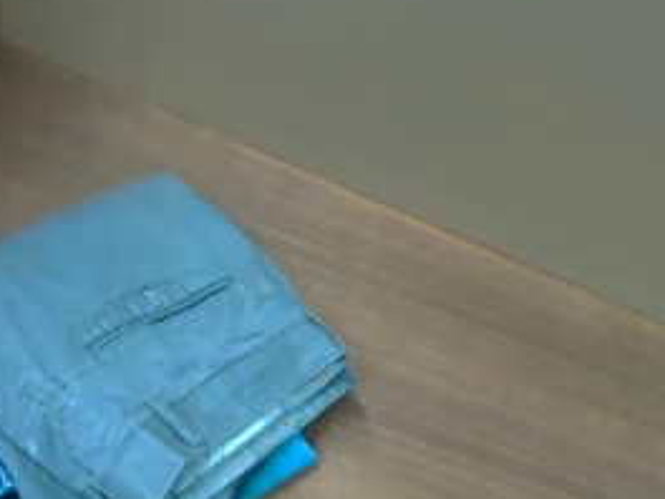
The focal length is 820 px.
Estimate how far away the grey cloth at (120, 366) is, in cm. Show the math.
Actual span ≈ 23.3 cm
Edges: (1, 243), (233, 482)
Span in the image = √((233 - 1)² + (482 - 243)²) = 333 px
Depth = focal length · actual span / span in the image = 820 · 23.3 / 333 = 57.4 cm
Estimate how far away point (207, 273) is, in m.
0.612
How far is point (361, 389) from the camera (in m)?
0.682
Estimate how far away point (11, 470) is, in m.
0.484
